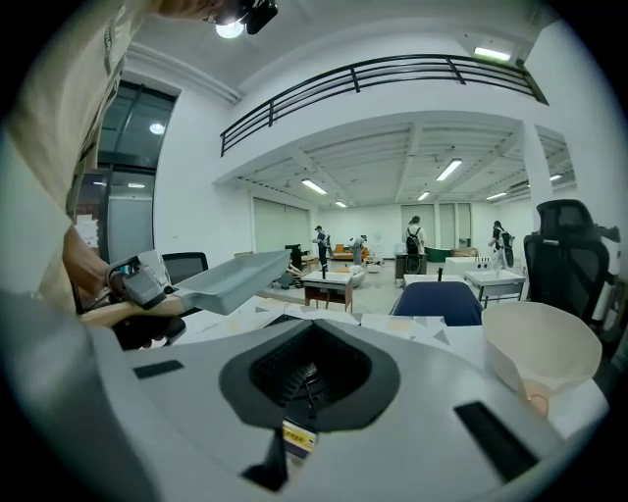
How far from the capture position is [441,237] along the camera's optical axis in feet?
16.40

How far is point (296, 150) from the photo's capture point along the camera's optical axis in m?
2.21

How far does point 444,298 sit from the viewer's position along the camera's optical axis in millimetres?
437

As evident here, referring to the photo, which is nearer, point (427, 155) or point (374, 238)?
point (427, 155)

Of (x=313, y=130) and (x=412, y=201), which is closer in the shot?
(x=313, y=130)

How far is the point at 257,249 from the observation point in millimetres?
4217

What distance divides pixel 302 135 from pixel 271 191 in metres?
3.12

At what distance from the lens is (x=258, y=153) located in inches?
79.53

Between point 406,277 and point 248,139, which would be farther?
point 248,139

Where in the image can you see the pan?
[231,278]

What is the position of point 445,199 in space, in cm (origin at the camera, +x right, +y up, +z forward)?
(535.3, 201.5, 470.6)

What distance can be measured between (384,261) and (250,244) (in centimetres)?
507.1

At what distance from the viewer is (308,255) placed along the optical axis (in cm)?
642.9

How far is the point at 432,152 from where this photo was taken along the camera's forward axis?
207.7 centimetres

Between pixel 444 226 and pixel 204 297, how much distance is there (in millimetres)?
7294

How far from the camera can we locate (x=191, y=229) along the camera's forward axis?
2.45 metres

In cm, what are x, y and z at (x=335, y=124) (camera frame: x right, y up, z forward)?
(24.6, 148.9, 145.0)

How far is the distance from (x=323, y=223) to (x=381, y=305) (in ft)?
15.44
